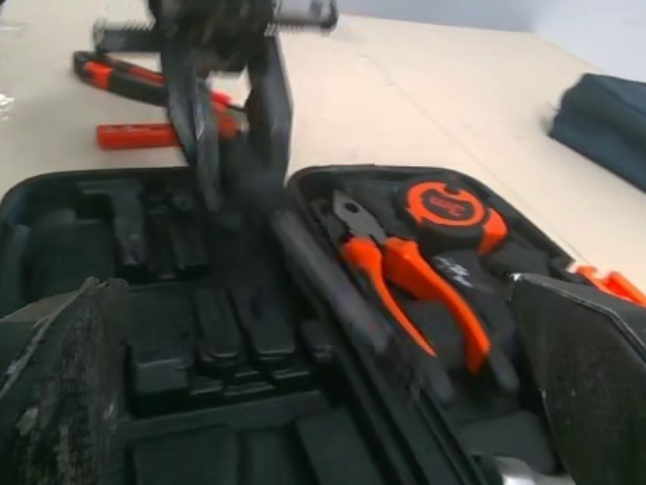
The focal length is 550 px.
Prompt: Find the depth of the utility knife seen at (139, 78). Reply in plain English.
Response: The distance between the lens and the utility knife seen at (139, 78) is 437 millimetres.

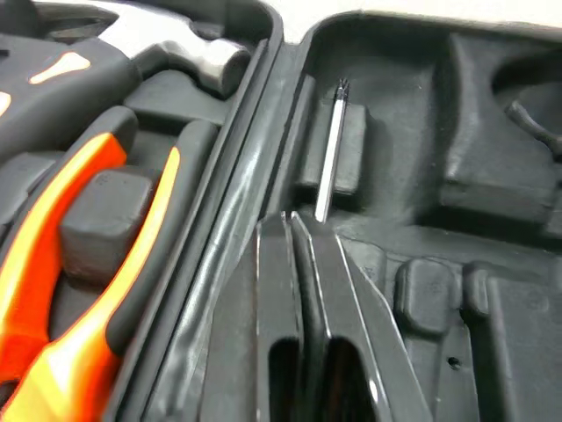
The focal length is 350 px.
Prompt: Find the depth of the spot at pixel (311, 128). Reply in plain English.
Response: The distance between the lens and the spot at pixel (311, 128) is 141 millimetres.

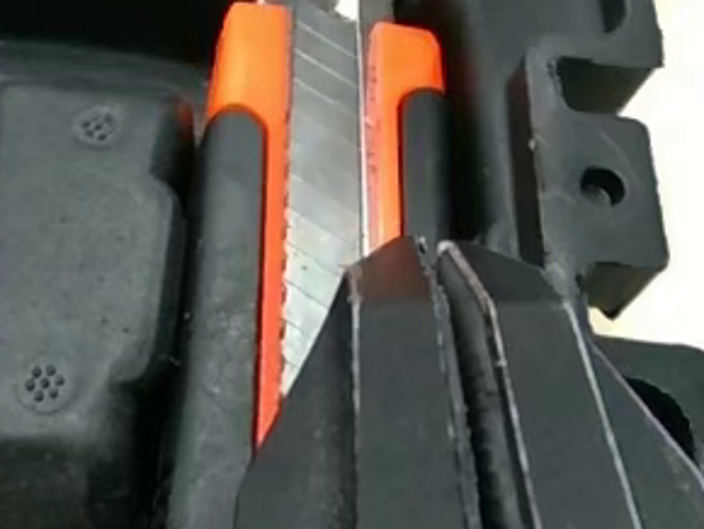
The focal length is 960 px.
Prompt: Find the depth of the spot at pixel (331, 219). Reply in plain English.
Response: The distance between the lens and the spot at pixel (331, 219) is 103 millimetres.

